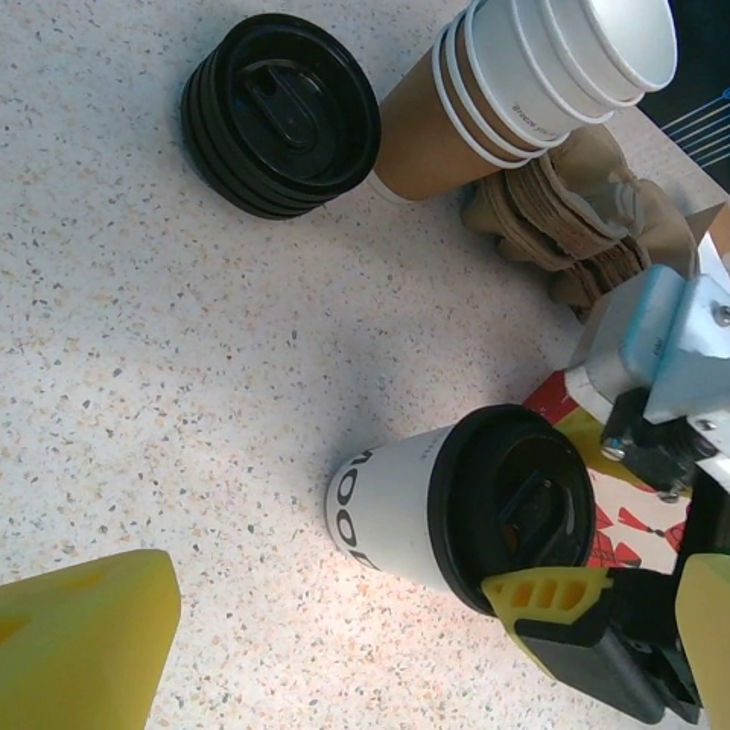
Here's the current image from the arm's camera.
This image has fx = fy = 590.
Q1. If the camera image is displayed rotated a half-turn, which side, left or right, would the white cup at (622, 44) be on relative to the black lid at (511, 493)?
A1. left

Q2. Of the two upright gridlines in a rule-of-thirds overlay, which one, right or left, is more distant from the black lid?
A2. left

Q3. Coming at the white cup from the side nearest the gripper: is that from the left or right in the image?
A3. left

